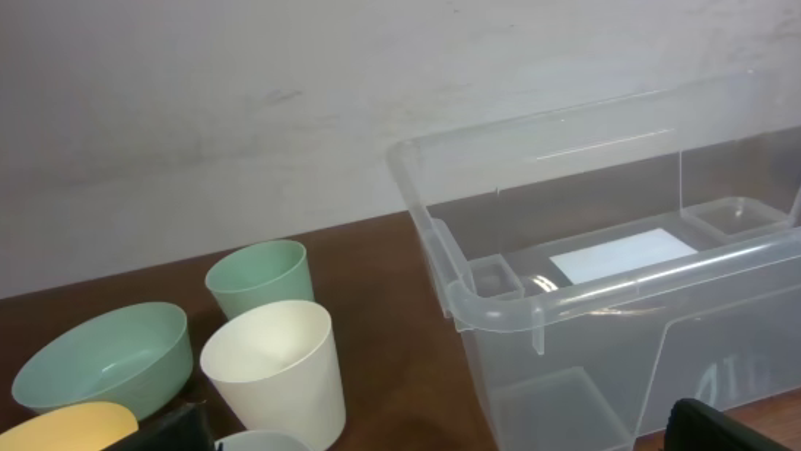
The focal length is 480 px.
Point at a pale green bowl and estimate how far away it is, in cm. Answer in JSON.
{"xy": [120, 361], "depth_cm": 41.5}
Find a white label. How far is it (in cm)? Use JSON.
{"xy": [649, 248], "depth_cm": 45.5}
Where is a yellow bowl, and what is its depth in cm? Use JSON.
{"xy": [56, 440], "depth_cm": 30.3}
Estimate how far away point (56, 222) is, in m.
0.55
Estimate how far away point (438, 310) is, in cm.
42.9
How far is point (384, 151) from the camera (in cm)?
59.1
